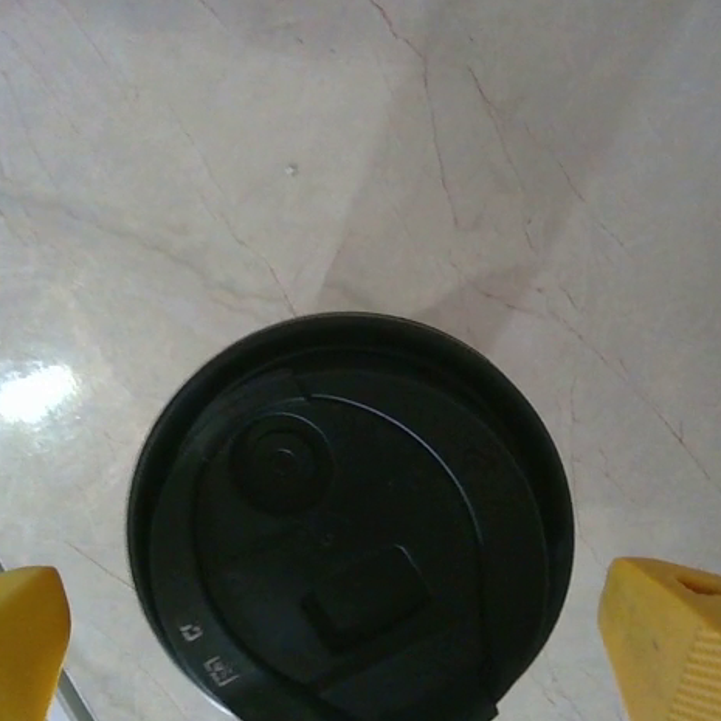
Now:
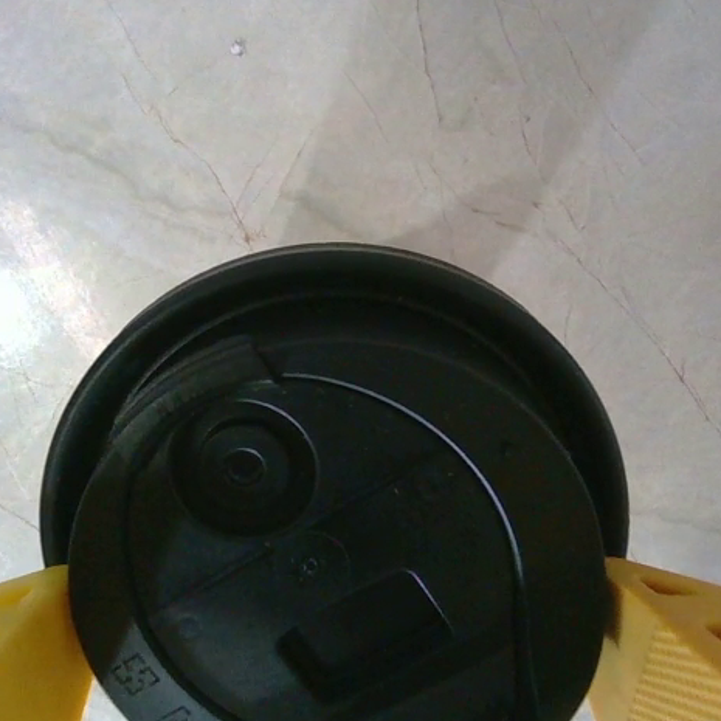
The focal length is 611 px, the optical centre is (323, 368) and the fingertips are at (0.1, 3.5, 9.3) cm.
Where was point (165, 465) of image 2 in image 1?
[226, 460]
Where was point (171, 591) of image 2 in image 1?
[224, 556]
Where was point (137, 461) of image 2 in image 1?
[207, 454]
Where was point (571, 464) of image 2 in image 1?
[520, 472]
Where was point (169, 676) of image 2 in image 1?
[218, 626]
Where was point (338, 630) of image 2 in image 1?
[351, 596]
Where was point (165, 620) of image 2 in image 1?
[217, 580]
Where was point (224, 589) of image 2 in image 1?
[262, 556]
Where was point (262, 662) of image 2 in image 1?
[288, 618]
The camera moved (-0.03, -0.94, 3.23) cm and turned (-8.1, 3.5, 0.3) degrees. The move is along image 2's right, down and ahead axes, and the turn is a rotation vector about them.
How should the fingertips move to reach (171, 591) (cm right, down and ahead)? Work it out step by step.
Match in image 1: (224, 556)
Lens distortion: small
Without the rotation = (224, 556) rotated by (8.1, -3.5, -0.3) degrees = (190, 467)
Parallax in y = 467 - 591 = -124 px
Pixels from centre = 467 - 368 = 99 px
Depth = (focal length * move down - pixels from centre * move ahead) / parallax = (611 * (-0.94) - 99 * 3.23) / (-124) = (-574.34 - 319.77) / (-124) = -894.11 / (-124) = 7.2 cm
Right of the camera = (x - centre x) * depth / focal length = (171 - 323) * 7.2 / 611 = -1.8 cm
Down from the camera = (y - centre y) * depth / focal length = (591 - 368) * 7.2 / 611 = 2.6 cm
From the fingertips = (right, down, depth) - fingertips = (-1.8, 2.6, 7.2) - (0.1, 3.5, 9.3) = (-1.9, -0.9, -2.1) cm
Between the fingers? maybe
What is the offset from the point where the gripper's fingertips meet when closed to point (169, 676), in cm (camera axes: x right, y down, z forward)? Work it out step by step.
Match in image 1: (218, 626)
Lens distortion: small
Without the rotation = (218, 626) rotated by (8.1, -3.5, -0.3) degrees = (186, 532)
Parallax in y = 532 - 676 = -144 px
Pixels from centre = 532 - 368 = 164 px
Depth = (focal length * move down - pixels from centre * move ahead) / parallax = (611 * (-0.94) - 164 * 3.23) / (-144) = (-574.34 - 529.72) / (-144) = -1104.06 / (-144) = 7.7 cm
Right of the camera = (x - centre x) * depth / focal length = (169 - 323) * 7.7 / 611 = -1.9 cm
Down from the camera = (y - centre y) * depth / focal length = (676 - 368) * 7.7 / 611 = 3.9 cm
From the fingertips = (right, down, depth) - fingertips = (-1.9, 3.9, 7.7) - (0.1, 3.5, 9.3) = (-2.0, 0.4, -1.6) cm
Between the fingers? maybe
